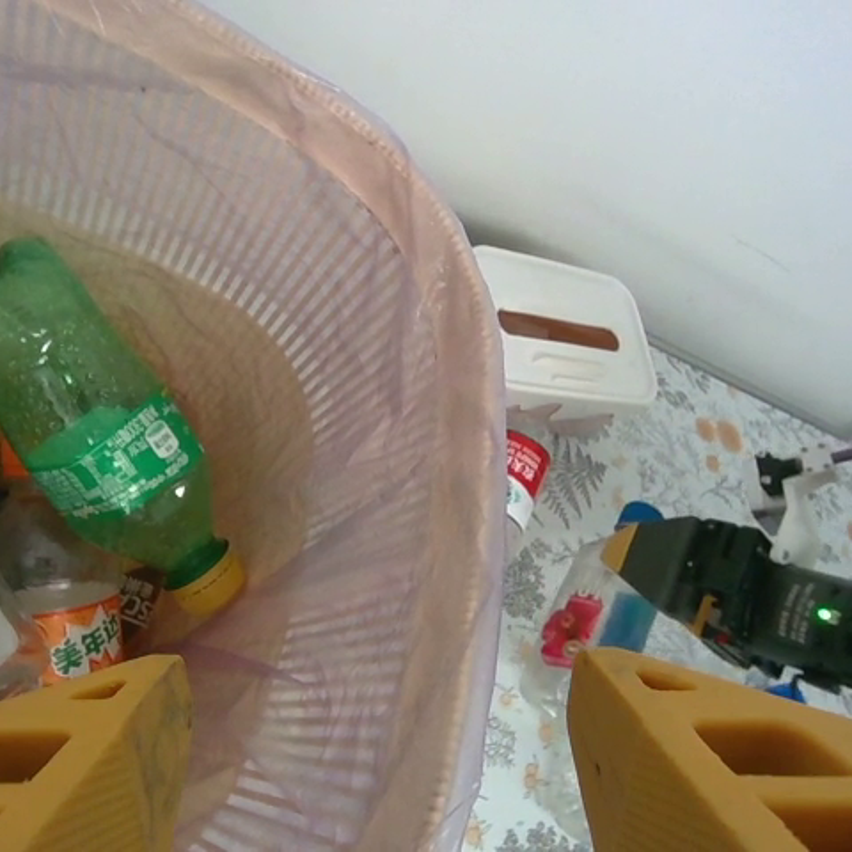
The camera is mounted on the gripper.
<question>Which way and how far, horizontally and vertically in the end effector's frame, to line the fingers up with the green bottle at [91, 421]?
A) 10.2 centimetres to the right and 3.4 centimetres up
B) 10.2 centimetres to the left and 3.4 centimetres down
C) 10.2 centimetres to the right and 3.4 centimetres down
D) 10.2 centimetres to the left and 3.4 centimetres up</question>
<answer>B</answer>
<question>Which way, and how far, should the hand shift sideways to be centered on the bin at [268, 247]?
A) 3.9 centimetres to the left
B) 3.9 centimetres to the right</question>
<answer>A</answer>
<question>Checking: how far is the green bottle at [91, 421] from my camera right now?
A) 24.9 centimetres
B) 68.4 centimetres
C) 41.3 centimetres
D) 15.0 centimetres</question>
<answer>A</answer>
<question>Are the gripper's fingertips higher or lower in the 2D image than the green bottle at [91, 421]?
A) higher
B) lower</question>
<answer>B</answer>
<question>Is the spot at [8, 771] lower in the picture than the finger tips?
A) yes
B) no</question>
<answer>A</answer>
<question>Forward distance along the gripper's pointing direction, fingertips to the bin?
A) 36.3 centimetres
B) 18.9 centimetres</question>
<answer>B</answer>
